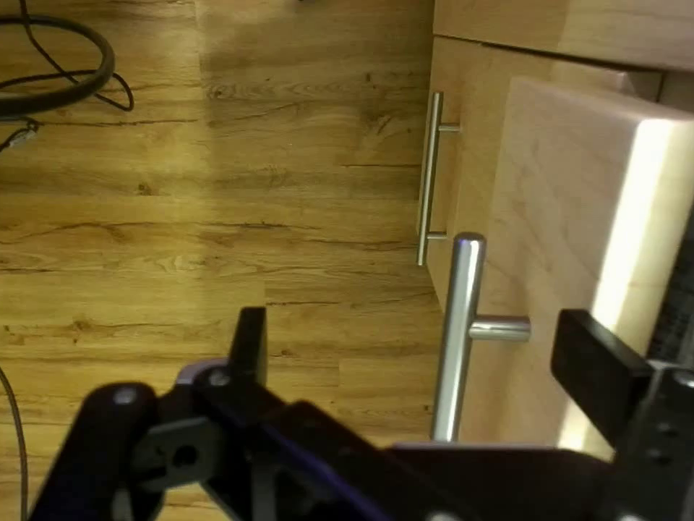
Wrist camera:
Does pixel (43, 176) or the drawer @ (558, 216) sit farther from the camera? -> pixel (43, 176)
Estimate depth: pixel (293, 376). In cm, please. Number only. -> 112.2
Identify whichever of pixel (525, 135) and pixel (370, 113) lies farther from the camera. -> pixel (370, 113)
Pixel (220, 333) — depth? In cm, please. Number only. -> 107.9
Figure out whether pixel (145, 202) or pixel (634, 110) is nearer the camera. -> pixel (634, 110)
Pixel (43, 176) is how far from the drawer @ (558, 216)? In cm, please. Number only. -> 99.6
